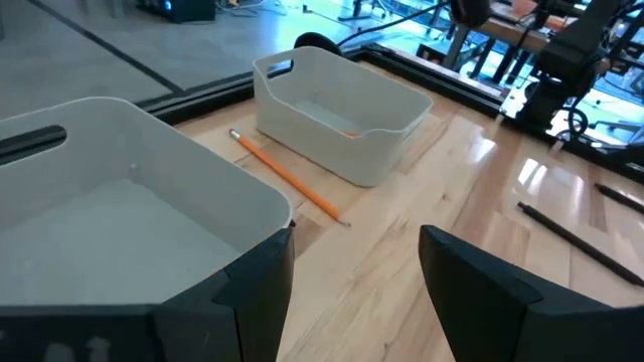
If the orange pencil at pixel <325, 205> got shoved toward the black pen at pixel <537, 216>, would it move to the right from the camera's view?
A. no
B. yes
B
Taking x to grow rightward, would the offset dx = x_centre - x_object for the black pen at pixel <537, 216> be negative or positive?
A. positive
B. negative
B
